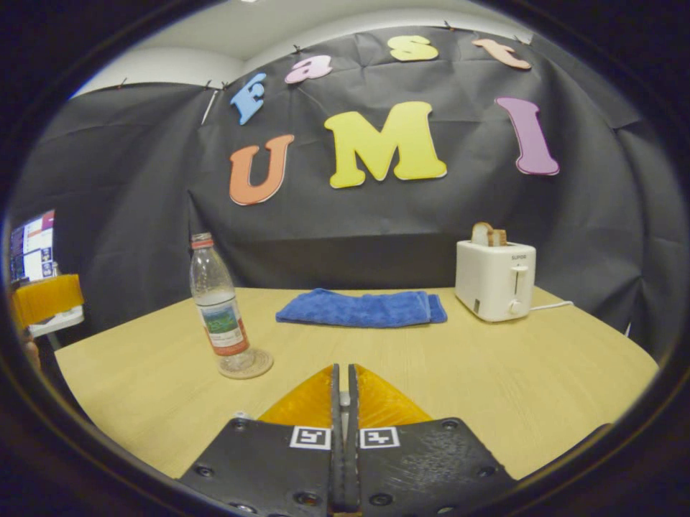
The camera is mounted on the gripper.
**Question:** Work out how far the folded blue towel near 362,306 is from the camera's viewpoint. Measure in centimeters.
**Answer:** 54.3 cm

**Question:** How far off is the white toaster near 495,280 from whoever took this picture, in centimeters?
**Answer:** 38.3 cm

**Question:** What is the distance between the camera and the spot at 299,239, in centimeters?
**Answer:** 77.0 cm

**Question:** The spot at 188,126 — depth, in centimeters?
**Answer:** 78.0 cm

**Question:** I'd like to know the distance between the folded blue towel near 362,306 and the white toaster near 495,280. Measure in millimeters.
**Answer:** 305 mm

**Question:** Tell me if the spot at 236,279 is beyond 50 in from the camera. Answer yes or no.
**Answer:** no

